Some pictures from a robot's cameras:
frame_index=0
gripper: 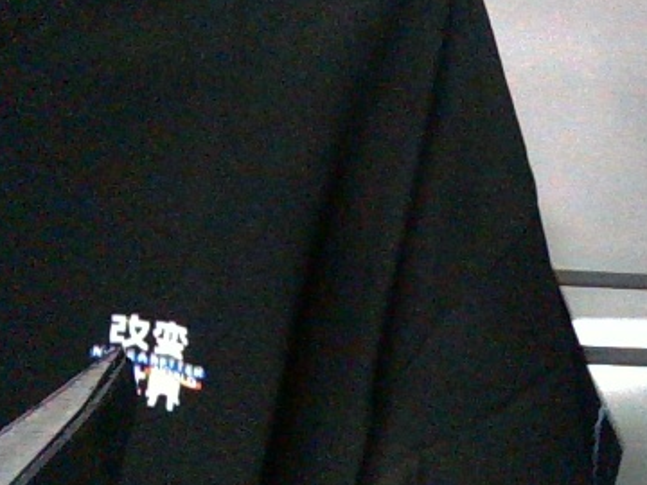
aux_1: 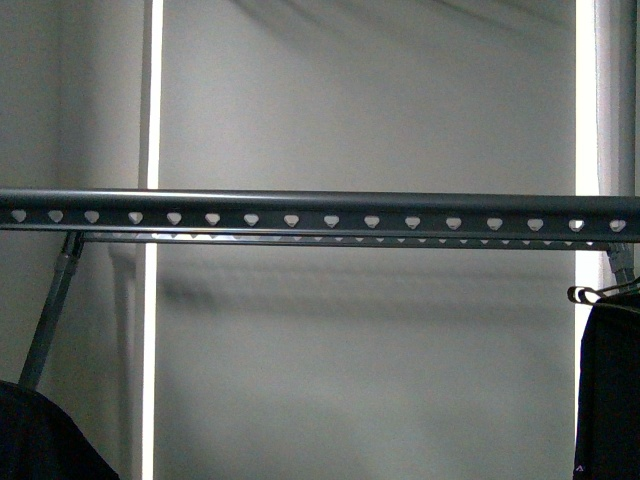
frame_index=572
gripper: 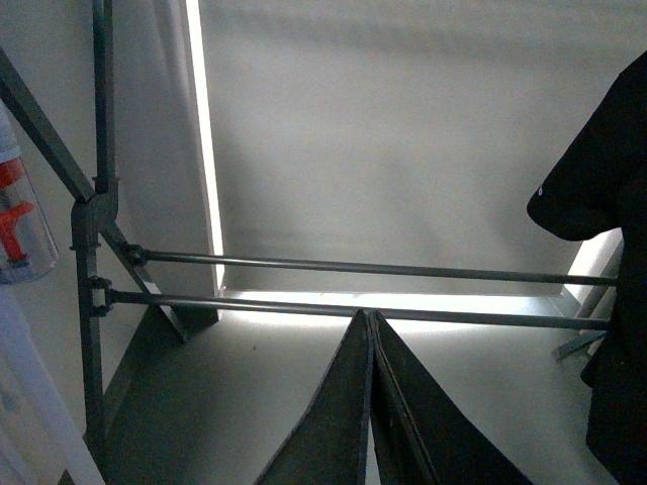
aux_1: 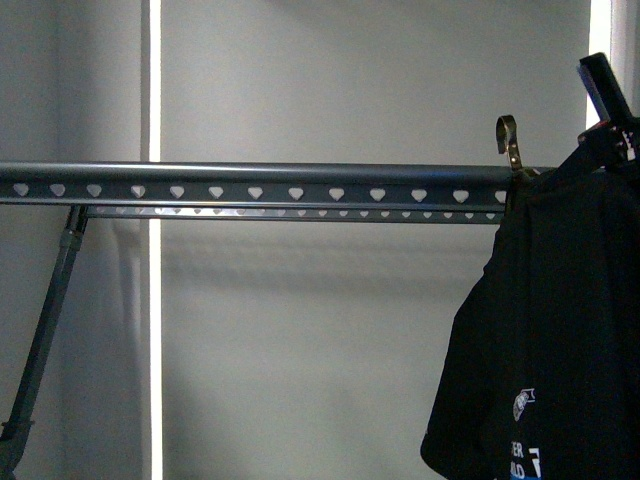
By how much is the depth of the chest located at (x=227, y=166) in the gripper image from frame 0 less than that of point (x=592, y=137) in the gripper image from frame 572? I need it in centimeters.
36.2 cm
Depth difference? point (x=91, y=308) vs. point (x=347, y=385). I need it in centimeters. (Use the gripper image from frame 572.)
roughly 83.6 cm
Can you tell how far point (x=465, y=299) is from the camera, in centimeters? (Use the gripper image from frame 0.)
roughly 28.5 cm
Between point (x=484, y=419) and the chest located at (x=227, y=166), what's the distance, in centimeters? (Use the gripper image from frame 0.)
roughly 15.0 cm
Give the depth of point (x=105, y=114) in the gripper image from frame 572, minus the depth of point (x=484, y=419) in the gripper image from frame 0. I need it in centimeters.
55.2 cm
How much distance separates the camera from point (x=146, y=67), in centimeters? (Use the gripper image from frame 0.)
roughly 23.9 cm
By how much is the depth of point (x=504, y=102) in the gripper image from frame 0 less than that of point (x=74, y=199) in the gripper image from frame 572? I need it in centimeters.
58.3 cm
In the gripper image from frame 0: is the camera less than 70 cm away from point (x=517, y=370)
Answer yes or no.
yes
